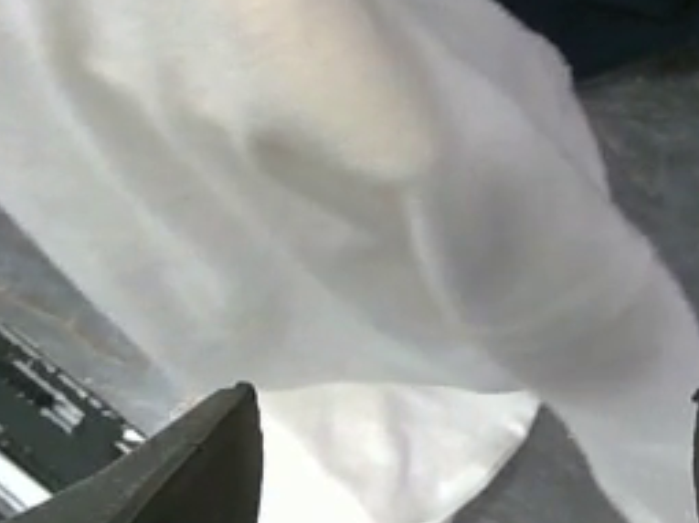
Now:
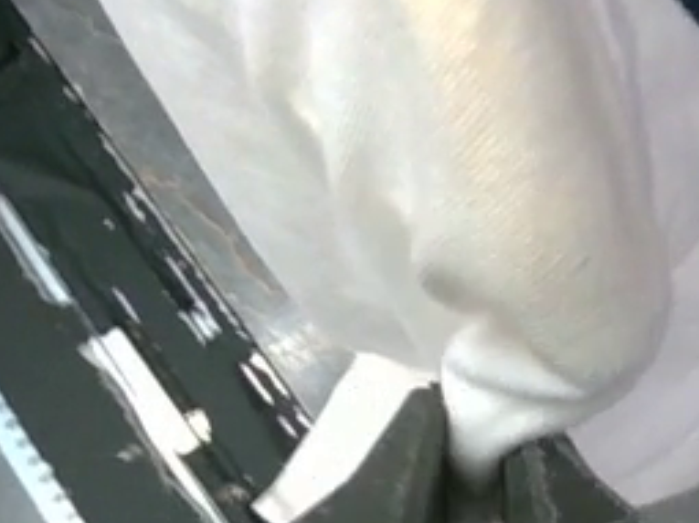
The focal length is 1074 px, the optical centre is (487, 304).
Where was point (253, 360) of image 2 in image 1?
[126, 435]
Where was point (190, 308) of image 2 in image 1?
[50, 403]
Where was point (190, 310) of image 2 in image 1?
[51, 405]
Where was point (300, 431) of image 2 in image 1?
hidden
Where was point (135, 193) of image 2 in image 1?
out of view
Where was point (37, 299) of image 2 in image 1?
out of view
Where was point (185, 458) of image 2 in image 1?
out of view
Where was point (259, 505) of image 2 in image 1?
out of view
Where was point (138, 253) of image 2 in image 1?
out of view
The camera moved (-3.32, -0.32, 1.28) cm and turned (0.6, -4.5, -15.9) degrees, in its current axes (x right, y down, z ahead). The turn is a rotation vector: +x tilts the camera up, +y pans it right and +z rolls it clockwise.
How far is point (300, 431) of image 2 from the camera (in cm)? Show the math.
In image 1: hidden, so can't triangulate
Depth ≈ 50.6 cm
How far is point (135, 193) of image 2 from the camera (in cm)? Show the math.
In image 1: out of view, so can't triangulate
Depth ≈ 53.7 cm
